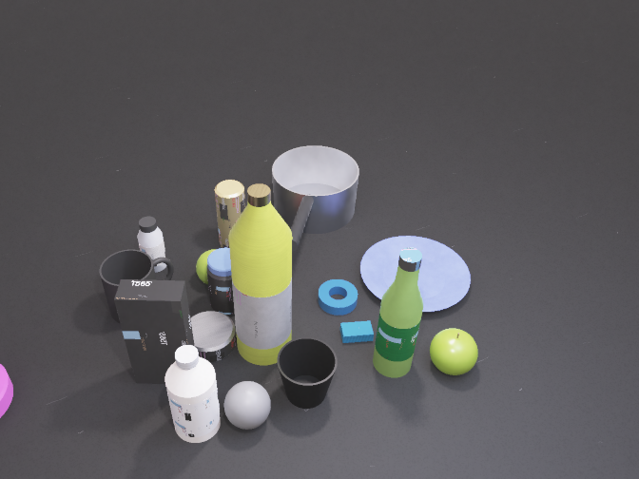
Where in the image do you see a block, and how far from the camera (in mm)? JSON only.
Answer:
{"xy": [357, 332], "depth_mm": 1026}

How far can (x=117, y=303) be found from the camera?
834mm

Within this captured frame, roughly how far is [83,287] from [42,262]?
0.368 feet

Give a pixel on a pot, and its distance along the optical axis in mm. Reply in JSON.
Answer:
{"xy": [315, 179], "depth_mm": 1344}

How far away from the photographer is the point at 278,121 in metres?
1.546

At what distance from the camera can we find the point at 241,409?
2.827ft

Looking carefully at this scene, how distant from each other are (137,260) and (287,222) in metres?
0.315

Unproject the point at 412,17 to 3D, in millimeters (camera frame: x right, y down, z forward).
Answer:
(296, -714, 2049)

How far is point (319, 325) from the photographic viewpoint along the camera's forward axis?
3.465ft

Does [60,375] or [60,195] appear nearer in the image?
[60,375]

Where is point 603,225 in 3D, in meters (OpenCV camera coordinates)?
(0.558, -0.027, 1.281)

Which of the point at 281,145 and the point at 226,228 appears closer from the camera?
the point at 226,228

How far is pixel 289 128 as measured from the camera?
152.1cm

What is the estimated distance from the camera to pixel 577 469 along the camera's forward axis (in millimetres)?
883

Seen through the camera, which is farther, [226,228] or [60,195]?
[60,195]

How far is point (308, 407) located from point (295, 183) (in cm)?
54.9

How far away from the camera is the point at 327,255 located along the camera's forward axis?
1187 millimetres

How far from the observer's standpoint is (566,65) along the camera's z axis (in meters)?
1.814

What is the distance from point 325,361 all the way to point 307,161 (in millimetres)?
509

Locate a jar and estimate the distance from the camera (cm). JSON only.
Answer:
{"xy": [221, 281], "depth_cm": 100.6}
